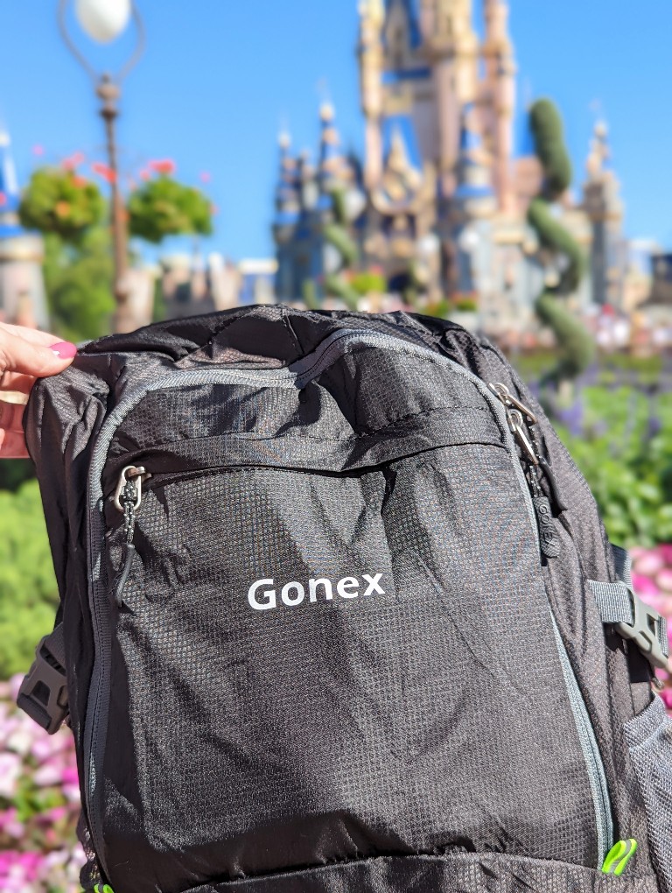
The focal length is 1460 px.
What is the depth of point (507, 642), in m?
0.693
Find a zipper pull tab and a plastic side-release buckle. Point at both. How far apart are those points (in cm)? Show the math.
Zipper pull tab: pixel (129, 509), depth ≈ 72.7 cm
Plastic side-release buckle: pixel (46, 684), depth ≈ 76.9 cm
Gap in the image plane ≈ 10.6 cm
Depth gap = 76.9 - 72.7 = 4.2 cm
Straight-line distance = √(gap in the image plane² + depth gap²) = √(10.6² + 4.2²) = 11.4 cm
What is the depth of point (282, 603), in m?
0.695
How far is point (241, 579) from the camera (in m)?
0.704
